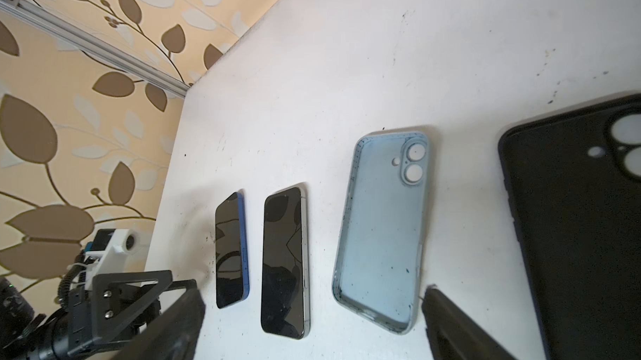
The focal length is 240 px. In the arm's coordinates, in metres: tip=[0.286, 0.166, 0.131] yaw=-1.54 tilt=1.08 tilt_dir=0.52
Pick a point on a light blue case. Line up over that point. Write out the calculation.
Light blue case: at (377, 267)
Spot straight below the gripper: (416, 293)
Offset right in the image: about -0.029 m
Offset up in the image: about 0.019 m
Image right, in the arm's axes = (cos(yaw), sin(yaw)) = (cos(-1.54), sin(-1.54)) = (0.031, -1.000)
Image up, in the arm's axes = (-sin(yaw), cos(yaw)) = (1.000, 0.031)
Move = offset right * image right + offset up * image up = -0.029 * (0.031, -1.000) + 0.019 * (1.000, 0.031) = (0.018, 0.030) m
Target = tip + move = (0.286, 0.166) + (0.018, 0.030) = (0.304, 0.196) m
Length of the move = sqrt(0.018^2 + 0.030^2) = 0.035 m
Lined up before moving (within 0.02 m)? 0.035 >= 0.02, so no
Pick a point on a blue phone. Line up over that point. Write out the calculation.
Blue phone: at (232, 279)
Spot straight below the gripper: (416, 293)
Offset right in the image: about -0.245 m
Offset up in the image: about 0.013 m
Image right, in the arm's axes = (cos(yaw), sin(yaw)) = (cos(-1.54), sin(-1.54)) = (0.031, -1.000)
Image up, in the arm's axes = (-sin(yaw), cos(yaw)) = (1.000, 0.031)
Move = offset right * image right + offset up * image up = -0.245 * (0.031, -1.000) + 0.013 * (1.000, 0.031) = (0.005, 0.245) m
Target = tip + move = (0.286, 0.166) + (0.005, 0.245) = (0.291, 0.411) m
Length of the move = sqrt(0.005^2 + 0.245^2) = 0.245 m
Lined up before moving (within 0.02 m)? 0.245 >= 0.02, so no
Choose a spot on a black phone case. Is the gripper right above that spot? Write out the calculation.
Black phone case: at (574, 193)
Spot straight below the gripper: (416, 293)
Offset right in the image: about 0.101 m
Offset up in the image: about 0.051 m
Image right, in the arm's axes = (cos(yaw), sin(yaw)) = (cos(-1.54), sin(-1.54)) = (0.031, -1.000)
Image up, in the arm's axes = (-sin(yaw), cos(yaw)) = (1.000, 0.031)
Move = offset right * image right + offset up * image up = 0.101 * (0.031, -1.000) + 0.051 * (1.000, 0.031) = (0.054, -0.099) m
Target = tip + move = (0.286, 0.166) + (0.054, -0.099) = (0.340, 0.067) m
Length of the move = sqrt(0.054^2 + (-0.099)^2) = 0.113 m
Lined up (within 0.02 m)? 0.113 >= 0.02, so no
